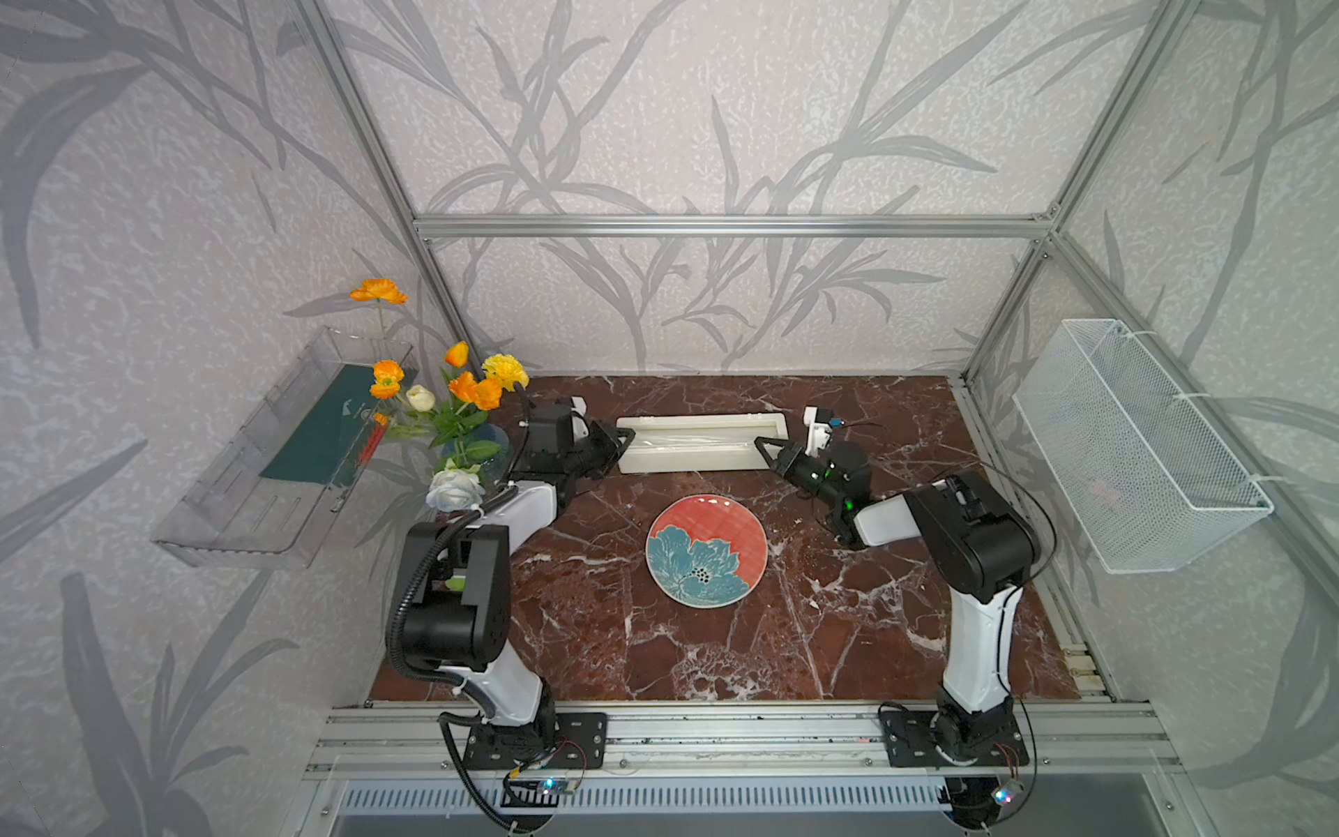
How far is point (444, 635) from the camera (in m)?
0.47
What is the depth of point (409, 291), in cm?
98.5
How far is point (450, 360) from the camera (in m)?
0.86
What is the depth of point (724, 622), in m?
0.87
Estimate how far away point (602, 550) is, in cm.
94.9
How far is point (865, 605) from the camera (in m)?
0.89
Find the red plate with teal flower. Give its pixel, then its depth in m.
(704, 552), 0.934 m
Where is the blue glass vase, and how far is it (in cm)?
(488, 432), 93.2 cm
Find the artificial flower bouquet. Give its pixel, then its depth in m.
(468, 395), 0.738 m
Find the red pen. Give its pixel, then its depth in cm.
(378, 433), 71.4 cm
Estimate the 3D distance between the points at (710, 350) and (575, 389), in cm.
33.5
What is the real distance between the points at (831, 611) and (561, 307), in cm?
81.7
